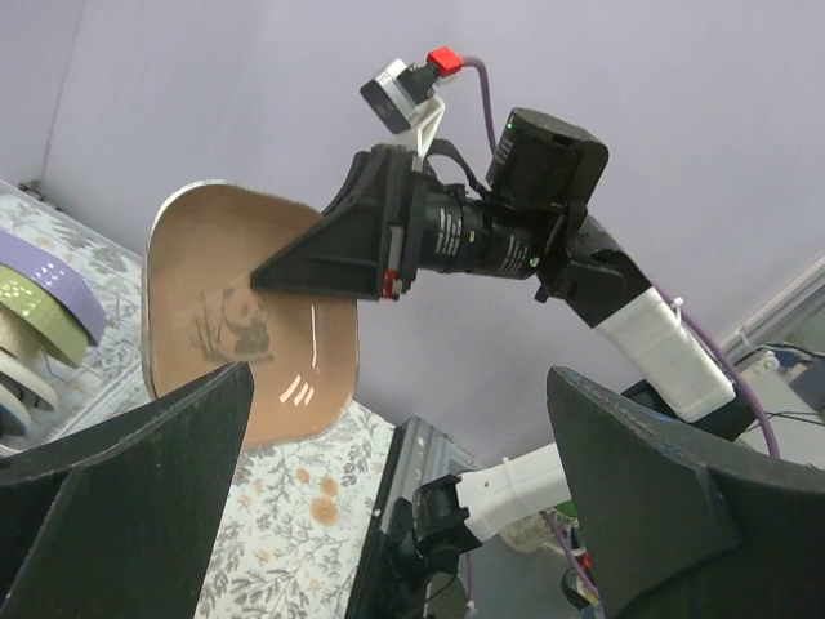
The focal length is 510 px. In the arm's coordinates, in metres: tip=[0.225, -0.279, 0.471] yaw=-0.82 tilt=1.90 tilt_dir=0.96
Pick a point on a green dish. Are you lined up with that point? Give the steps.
Green dish: pixel (23, 297)
Going straight down, the gripper lands: below the image
Gap right in the image ≈ -0.220 m
Gap up in the image ≈ 0.253 m
Image right, in the arm's axes = (cos(yaw), sin(yaw)) = (cos(-0.82), sin(-0.82)) = (0.682, -0.731)
Image up, in the arm's axes = (-sin(yaw), cos(yaw)) = (0.731, 0.682)
Move = gap right × image right + gap up × image up = -0.220 × (0.682, -0.731) + 0.253 × (0.731, 0.682) = (0.035, 0.333) m
Goal = tip + move = (0.225, -0.279) + (0.035, 0.333) = (0.260, 0.054) m
Distance to move = √(0.035² + 0.333²) = 0.335 m
Lined up (within 0.02 m)? 0.335 ≥ 0.02, so no
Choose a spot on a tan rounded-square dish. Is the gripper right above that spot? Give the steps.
Tan rounded-square dish: pixel (215, 228)
Going straight down, the gripper lands: below the image
Gap right in the image ≈ -0.087 m
Gap up in the image ≈ 0.156 m
Image right, in the arm's axes = (cos(yaw), sin(yaw)) = (cos(-0.82), sin(-0.82)) = (0.682, -0.731)
Image up, in the arm's axes = (-sin(yaw), cos(yaw)) = (0.731, 0.682)
Move = gap right × image right + gap up × image up = -0.087 × (0.682, -0.731) + 0.156 × (0.731, 0.682) = (0.055, 0.170) m
Goal = tip + move = (0.225, -0.279) + (0.055, 0.170) = (0.280, -0.109) m
Distance to move = √(0.055² + 0.170²) = 0.179 m
Lined up (within 0.02 m)? 0.179 ≥ 0.02, so no
